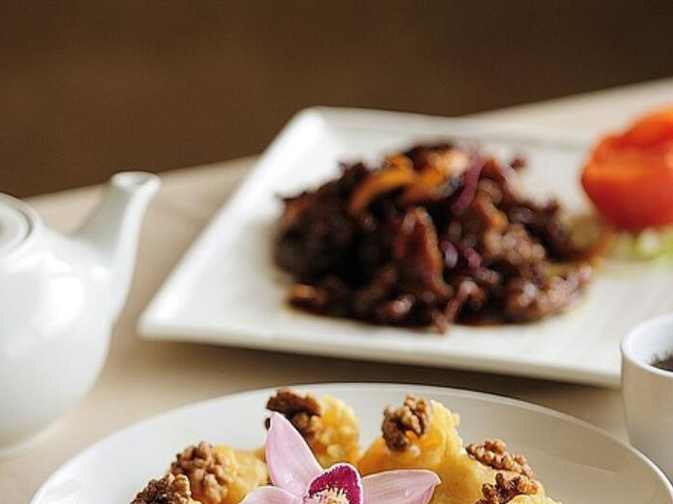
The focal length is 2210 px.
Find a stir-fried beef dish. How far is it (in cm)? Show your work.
Pixel: (431, 243)
Edge pixels: (278, 236), (587, 252)
Apparent span = sqrt((587 - 278)**2 + (252 - 236)**2) = 309 px
True span ~ 15.0 cm
Depth = focal length * true span / apparent span = 2210 * 15.0 / 309 = 107.3 cm
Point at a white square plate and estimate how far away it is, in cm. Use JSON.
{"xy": [546, 347], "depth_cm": 99.3}
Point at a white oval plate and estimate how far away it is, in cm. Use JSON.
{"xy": [550, 440], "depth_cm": 85.9}
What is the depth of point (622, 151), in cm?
113.9
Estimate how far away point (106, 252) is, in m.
0.960
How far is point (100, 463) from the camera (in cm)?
85.7
